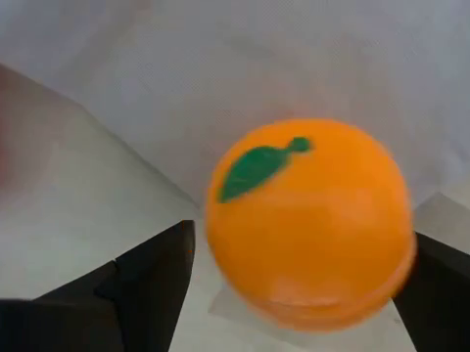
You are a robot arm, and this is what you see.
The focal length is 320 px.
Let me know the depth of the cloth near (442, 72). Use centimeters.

About 9.6 cm.

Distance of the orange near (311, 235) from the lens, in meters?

About 0.074 m.

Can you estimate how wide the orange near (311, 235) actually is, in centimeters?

About 5.1 cm.

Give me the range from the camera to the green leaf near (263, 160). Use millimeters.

About 77 mm.

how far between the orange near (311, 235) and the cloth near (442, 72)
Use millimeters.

About 67 mm.

